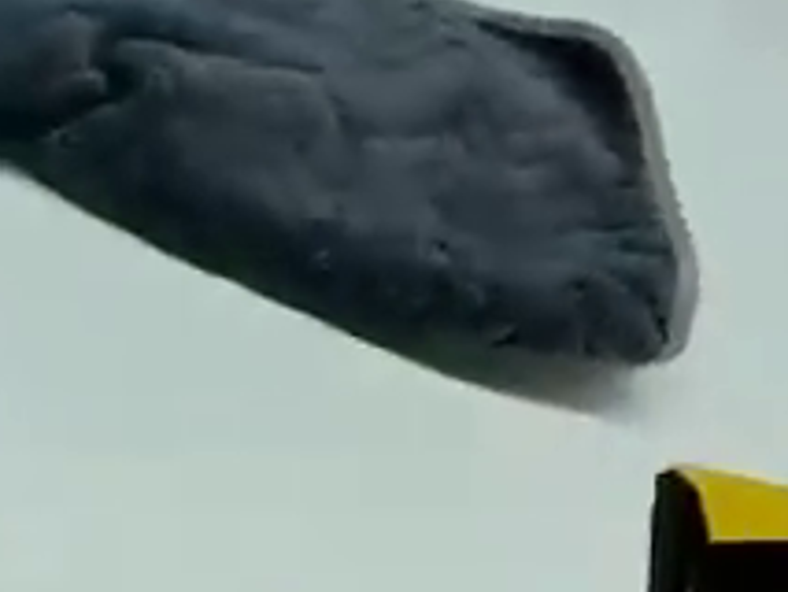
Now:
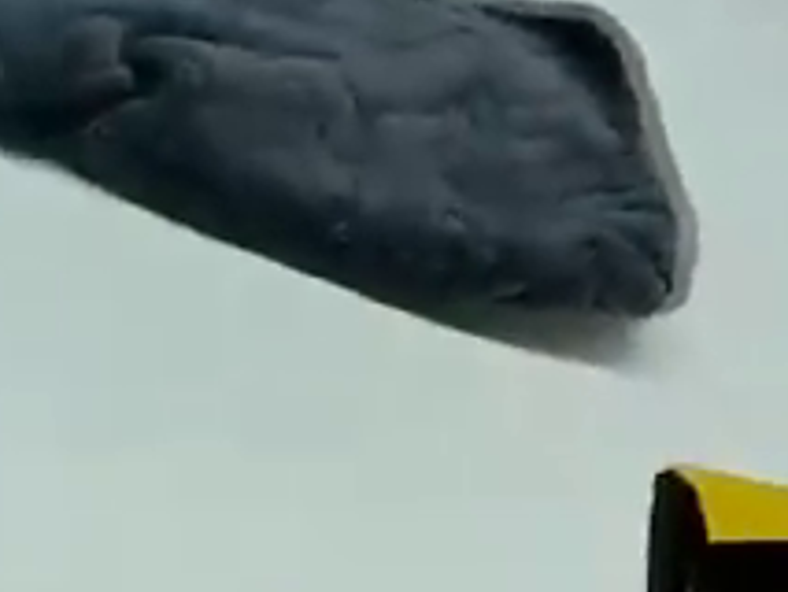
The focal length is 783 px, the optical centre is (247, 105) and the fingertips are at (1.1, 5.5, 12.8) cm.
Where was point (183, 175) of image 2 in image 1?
[152, 191]
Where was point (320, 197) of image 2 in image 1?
[301, 221]
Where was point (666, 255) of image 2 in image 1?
[663, 300]
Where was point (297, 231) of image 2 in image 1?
[275, 257]
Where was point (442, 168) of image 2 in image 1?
[430, 194]
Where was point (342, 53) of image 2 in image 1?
[326, 67]
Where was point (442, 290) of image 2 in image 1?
[421, 328]
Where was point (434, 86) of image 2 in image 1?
[425, 106]
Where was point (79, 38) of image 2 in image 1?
[51, 39]
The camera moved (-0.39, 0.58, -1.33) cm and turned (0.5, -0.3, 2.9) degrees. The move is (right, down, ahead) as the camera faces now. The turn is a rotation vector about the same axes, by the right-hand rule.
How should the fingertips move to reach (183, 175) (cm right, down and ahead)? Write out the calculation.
Same point in image 1: (152, 191)
Lens distortion: small
With the camera's turn undone = (152, 191) rotated by (-0.5, 0.3, -2.9) degrees = (161, 202)
Parallax in y = 202 − 175 = 27 px
Pixels from centre = 202 − 105 = 97 px
Depth = (focal length × move down − pixels from centre × move ahead) / parallax = (783 × 0.58 − 97 × (-1.33)) / 27 = (454.14 − (-129.01)) / 27 = 583.15 / 27 = 21.6 cm
Right of the camera = (x − centre x) × depth / focal length = (183 − 247) × 21.6 / 783 = -1.8 cm
Down from the camera = (y − centre y) × depth / focal length = (175 − 105) × 21.6 / 783 = 1.9 cm
From the fingertips = (right, down, depth) − fingertips = (-1.8, 1.9, 21.6) − (1.1, 5.5, 12.8) = (-2.9, -3.6, 8.8) cm
Would the fingertips close on that exact spot? no
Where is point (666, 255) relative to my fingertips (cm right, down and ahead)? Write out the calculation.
Same point in image 1: (663, 300)
Lens distortion: too large to triangulate
Depth by eye ≈ 18.6 cm
Right of the camera ≈ 11.2 cm
Down from the camera ≈ 4.0 cm
From the fingertips = (right, down, depth) − fingertips = (11.2, 4.0, 18.6) − (1.1, 5.5, 12.8) = (10.1, -1.5, 5.8) cm
Would the fingertips close on that exact spot? no
